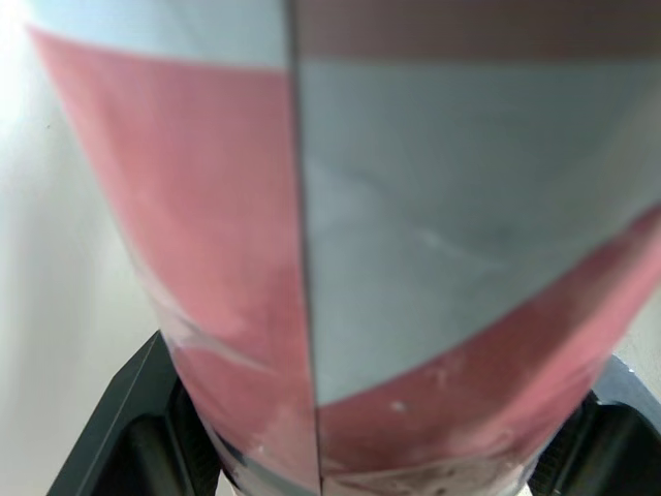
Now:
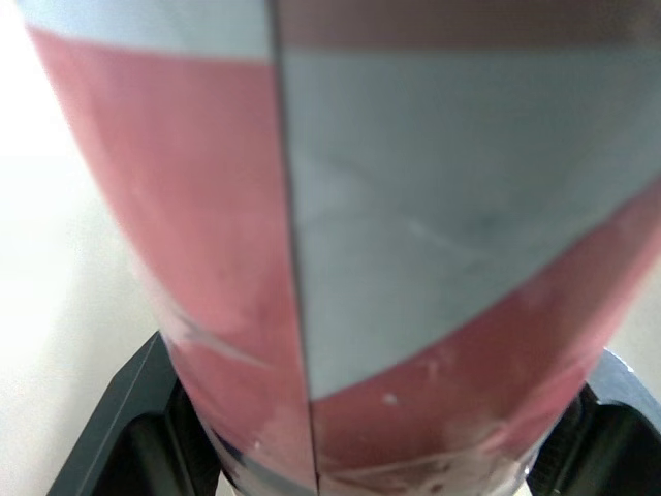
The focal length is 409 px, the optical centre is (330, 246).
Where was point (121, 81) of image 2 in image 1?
moved
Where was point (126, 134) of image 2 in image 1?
moved
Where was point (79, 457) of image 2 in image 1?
on the gripper
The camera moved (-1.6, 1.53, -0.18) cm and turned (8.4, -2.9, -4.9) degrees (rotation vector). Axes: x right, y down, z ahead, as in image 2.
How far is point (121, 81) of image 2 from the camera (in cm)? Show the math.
Match in image 1: it moved, so can't triangulate
Estimated depth ≈ 4.7 cm
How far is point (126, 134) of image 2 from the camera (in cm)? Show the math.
Match in image 1: it moved, so can't triangulate
Estimated depth ≈ 5.1 cm
